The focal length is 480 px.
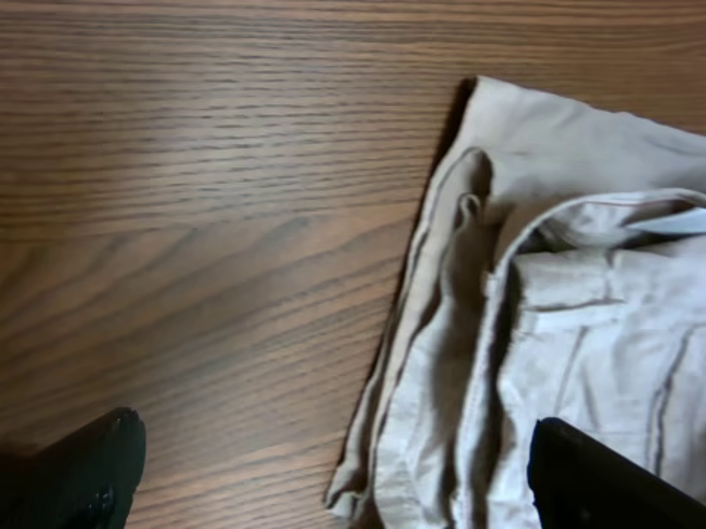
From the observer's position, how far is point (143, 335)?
216mm

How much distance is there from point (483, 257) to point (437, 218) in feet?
0.125

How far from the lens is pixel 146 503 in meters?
0.230

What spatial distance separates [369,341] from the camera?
10.33 inches

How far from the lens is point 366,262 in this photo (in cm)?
25.4

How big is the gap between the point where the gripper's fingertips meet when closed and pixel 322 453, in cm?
18.3

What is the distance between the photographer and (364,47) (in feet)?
0.767

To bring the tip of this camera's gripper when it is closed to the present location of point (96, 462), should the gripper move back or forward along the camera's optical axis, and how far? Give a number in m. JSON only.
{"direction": "back", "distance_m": 0.019}

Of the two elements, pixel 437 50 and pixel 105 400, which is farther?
pixel 437 50

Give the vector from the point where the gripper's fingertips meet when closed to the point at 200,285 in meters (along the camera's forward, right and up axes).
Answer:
(0.128, -0.068, 0.024)

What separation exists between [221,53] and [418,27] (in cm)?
10.1

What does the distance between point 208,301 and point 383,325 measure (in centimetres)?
9.5

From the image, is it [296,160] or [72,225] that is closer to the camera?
[72,225]

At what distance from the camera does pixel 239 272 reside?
22.9 centimetres

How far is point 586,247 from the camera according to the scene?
0.898 feet

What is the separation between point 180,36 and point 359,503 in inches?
10.23

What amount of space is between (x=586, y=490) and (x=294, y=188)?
7.24 inches

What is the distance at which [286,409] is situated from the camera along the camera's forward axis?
250 millimetres

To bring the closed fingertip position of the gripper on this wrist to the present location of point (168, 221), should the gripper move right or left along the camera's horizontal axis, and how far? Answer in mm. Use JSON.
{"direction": "left", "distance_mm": 80}

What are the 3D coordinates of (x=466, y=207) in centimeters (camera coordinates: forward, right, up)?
(27.1, 6.4, 3.2)

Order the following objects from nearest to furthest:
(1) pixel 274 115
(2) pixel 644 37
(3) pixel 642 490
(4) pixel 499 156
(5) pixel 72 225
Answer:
1. (3) pixel 642 490
2. (5) pixel 72 225
3. (1) pixel 274 115
4. (4) pixel 499 156
5. (2) pixel 644 37

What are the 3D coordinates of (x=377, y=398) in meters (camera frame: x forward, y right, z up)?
(0.270, 0.013, -0.076)

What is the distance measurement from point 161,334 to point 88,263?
0.045 meters

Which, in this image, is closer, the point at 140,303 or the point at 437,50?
the point at 140,303

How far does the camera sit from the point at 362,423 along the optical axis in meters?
0.269

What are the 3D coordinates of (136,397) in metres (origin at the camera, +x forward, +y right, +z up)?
(0.220, -0.102, -0.062)

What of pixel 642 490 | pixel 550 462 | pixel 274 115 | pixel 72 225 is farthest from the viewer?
pixel 274 115
